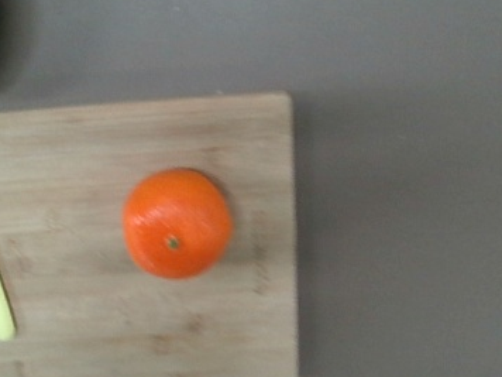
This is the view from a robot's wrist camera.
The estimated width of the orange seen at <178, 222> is 0.073m.
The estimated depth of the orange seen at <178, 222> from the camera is 0.354m.
